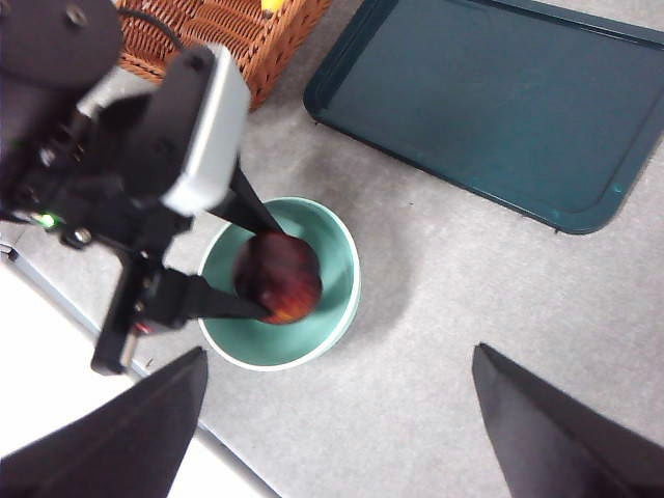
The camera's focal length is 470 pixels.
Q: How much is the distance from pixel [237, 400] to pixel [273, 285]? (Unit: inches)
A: 4.7 in
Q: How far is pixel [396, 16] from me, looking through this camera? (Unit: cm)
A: 41.7 cm
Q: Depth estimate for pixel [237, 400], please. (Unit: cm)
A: 35.3 cm
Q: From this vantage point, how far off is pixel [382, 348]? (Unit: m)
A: 0.332 m
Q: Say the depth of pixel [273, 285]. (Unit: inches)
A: 11.3 in
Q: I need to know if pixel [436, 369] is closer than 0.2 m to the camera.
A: No
